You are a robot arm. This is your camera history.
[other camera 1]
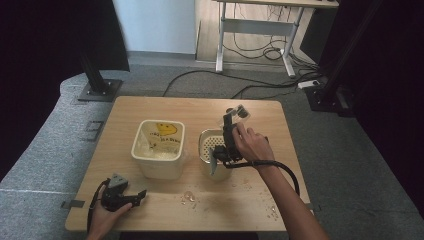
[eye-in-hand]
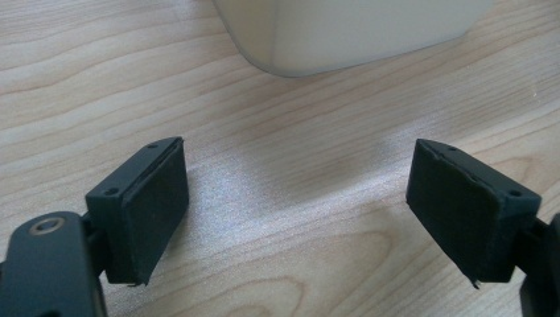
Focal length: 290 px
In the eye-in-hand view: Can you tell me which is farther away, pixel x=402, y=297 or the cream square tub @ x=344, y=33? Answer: The cream square tub @ x=344, y=33.
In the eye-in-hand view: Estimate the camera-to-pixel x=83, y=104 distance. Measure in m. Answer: 0.118 m.
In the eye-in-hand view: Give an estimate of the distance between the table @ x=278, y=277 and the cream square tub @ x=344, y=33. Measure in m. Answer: 0.101 m.
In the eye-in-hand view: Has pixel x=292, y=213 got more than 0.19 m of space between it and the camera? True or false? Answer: False.
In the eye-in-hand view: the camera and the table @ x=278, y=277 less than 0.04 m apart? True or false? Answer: False.
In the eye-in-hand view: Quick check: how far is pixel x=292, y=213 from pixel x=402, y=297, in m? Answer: 0.048 m.
